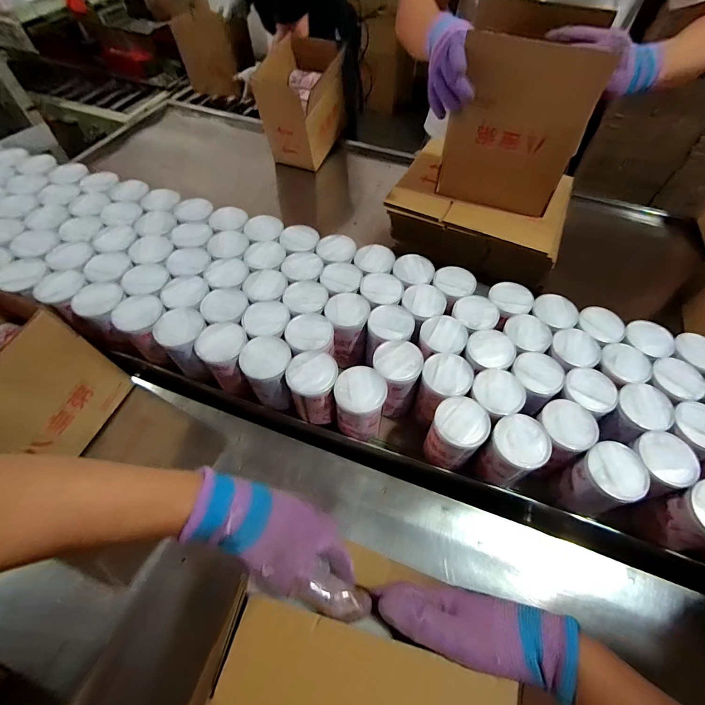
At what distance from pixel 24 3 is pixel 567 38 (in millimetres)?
1547

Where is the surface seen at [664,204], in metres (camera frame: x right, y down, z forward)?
(1.232, -0.581, 1.407)

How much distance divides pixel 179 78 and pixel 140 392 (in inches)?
53.15

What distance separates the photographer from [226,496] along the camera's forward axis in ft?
0.843

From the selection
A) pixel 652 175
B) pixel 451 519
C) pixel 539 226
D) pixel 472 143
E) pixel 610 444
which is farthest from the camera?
pixel 652 175

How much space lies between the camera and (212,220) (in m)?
0.634

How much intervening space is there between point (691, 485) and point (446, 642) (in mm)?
338

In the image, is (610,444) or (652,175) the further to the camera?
(652,175)

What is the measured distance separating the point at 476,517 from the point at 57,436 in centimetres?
56.4

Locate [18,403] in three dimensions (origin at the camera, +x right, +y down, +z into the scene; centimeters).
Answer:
(-37.4, 5.7, 43.7)

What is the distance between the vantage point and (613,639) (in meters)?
0.419

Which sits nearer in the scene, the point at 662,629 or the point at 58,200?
the point at 662,629

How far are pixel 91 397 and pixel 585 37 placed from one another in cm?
84.4

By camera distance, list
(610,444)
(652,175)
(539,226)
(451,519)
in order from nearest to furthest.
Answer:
(610,444), (451,519), (539,226), (652,175)

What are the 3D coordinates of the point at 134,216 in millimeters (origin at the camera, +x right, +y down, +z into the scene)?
(-354, -223, 631)

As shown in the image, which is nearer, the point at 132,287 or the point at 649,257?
the point at 132,287

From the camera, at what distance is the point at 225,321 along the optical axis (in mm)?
507

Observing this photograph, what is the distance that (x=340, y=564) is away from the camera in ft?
0.989

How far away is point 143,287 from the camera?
1.785 feet

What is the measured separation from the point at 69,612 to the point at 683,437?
733mm

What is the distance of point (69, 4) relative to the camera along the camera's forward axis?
1.237 m

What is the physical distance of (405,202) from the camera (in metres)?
0.684

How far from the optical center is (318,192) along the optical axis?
100.1 centimetres
